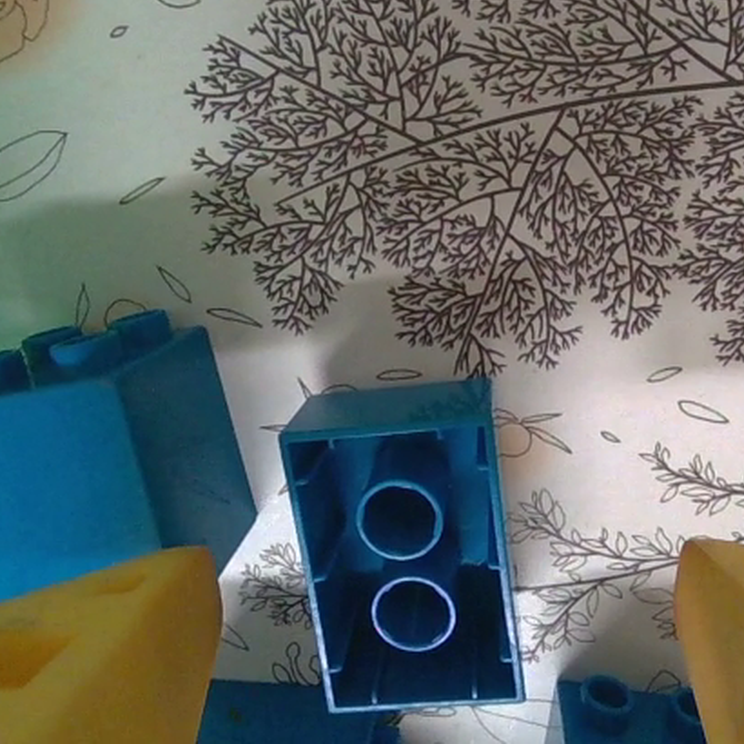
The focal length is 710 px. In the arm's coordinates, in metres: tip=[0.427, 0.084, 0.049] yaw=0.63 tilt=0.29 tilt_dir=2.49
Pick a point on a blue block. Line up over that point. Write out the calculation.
Blue block: pixel (391, 470)
Going straight down, the gripper lands at: (455, 518)
Error right in the image ≈ -0.009 m
Error up in the image ≈ 0.009 m
Image right, in the arm's axes = (cos(yaw), sin(yaw)) = (cos(0.63), sin(0.63)) = (0.808, 0.589)
Image up, in the arm's axes = (-sin(yaw), cos(yaw)) = (-0.589, 0.808)
Move = error right × image right + error up × image up = -0.009 × (0.808, 0.589) + 0.009 × (-0.589, 0.808) = (-0.013, 0.002) m
Target = tip + move = (0.427, 0.084) + (-0.013, 0.002) = (0.414, 0.086) m
Distance to move = √((-0.013)² + 0.002²) = 0.013 m
Lined up to begin with (within 0.02 m)? 0.013 < 0.02, so yes
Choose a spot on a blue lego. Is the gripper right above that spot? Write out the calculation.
Blue lego: pixel (84, 452)
Going straight down, the gripper lands at: (455, 518)
Error right in the image ≈ -0.050 m
Error up in the image ≈ 0.017 m
Image right, in the arm's axes = (cos(yaw), sin(yaw)) = (cos(0.63), sin(0.63)) = (0.808, 0.589)
Image up, in the arm's axes = (-sin(yaw), cos(yaw)) = (-0.589, 0.808)
Move = error right × image right + error up × image up = -0.050 × (0.808, 0.589) + 0.017 × (-0.589, 0.808) = (-0.050, -0.016) m
Target = tip + move = (0.427, 0.084) + (-0.050, -0.016) = (0.377, 0.068) m
Distance to move = √((-0.050)² + (-0.016)²) = 0.052 m
Lined up (within 0.02 m)? 0.052 ≥ 0.02, so no
